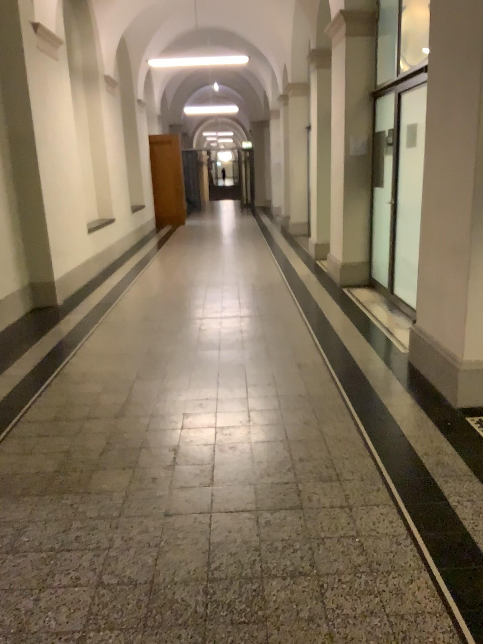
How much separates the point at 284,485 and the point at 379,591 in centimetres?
73

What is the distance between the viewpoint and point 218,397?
3541 mm

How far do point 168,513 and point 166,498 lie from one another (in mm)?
117

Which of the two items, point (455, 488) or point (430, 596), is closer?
point (430, 596)

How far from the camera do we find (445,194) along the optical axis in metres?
3.33

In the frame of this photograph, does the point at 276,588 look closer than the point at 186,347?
Yes

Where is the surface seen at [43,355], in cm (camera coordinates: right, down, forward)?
(-165, 29, 444)

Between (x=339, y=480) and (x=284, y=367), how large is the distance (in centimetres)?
152

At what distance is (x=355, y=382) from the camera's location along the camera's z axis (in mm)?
3709

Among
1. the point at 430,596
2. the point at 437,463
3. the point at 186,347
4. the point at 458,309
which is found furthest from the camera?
the point at 186,347

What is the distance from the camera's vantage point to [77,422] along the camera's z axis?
326 cm

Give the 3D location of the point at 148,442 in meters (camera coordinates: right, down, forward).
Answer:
(-0.52, 0.68, 2.98)

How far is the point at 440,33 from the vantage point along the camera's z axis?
119 inches

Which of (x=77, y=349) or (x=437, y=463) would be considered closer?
(x=437, y=463)

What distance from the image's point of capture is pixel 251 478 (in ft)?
8.57

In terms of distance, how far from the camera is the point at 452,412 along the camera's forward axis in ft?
10.3

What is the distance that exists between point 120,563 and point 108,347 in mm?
2750

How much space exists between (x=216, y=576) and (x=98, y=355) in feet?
9.16

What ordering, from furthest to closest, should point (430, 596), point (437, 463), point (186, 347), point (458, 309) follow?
1. point (186, 347)
2. point (458, 309)
3. point (437, 463)
4. point (430, 596)

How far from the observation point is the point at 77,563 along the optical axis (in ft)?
6.84

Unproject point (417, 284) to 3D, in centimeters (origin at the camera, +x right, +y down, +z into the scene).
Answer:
(118, -24, 362)

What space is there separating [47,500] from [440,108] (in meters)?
3.02

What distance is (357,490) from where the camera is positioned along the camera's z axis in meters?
2.48
